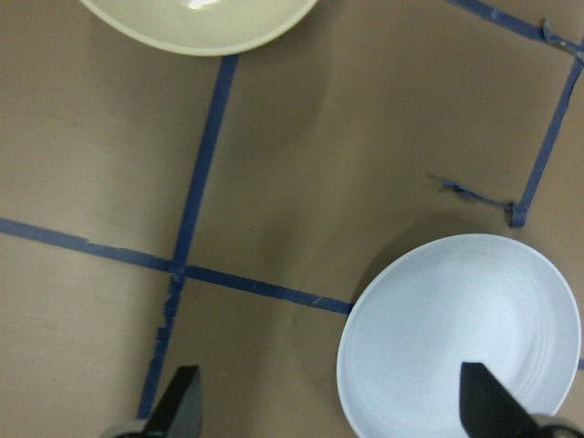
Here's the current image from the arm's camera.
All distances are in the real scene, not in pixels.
- dist the point at 566,228 to the point at 308,128: 23 centimeters
- the point at 308,128 distance from viewpoint: 30 centimeters
- the point at 240,232 z distance from camera: 30 centimeters
- line length the point at 240,232 to the point at 350,155: 10 centimeters
